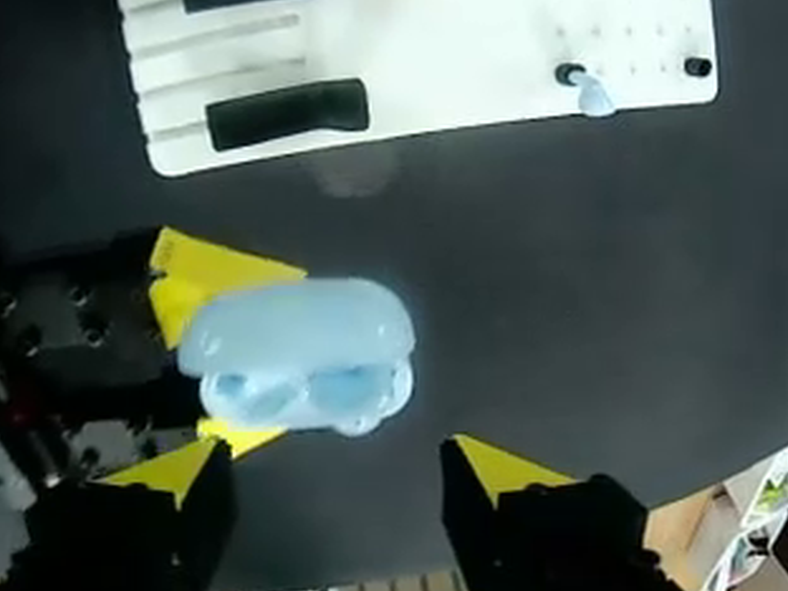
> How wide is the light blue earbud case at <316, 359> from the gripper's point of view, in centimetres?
~4.7 cm
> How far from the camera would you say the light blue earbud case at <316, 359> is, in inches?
~4.0 in
